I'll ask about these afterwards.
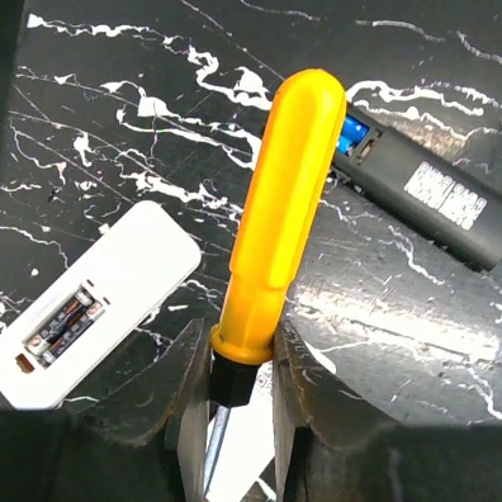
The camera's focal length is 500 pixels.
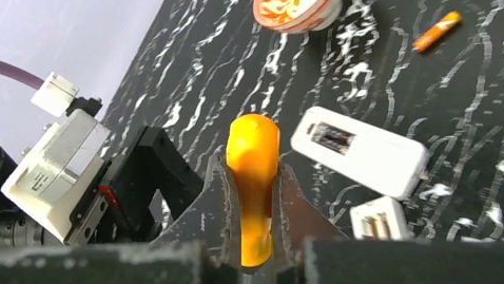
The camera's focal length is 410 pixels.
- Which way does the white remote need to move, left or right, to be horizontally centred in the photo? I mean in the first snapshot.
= right
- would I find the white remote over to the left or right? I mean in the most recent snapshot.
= right
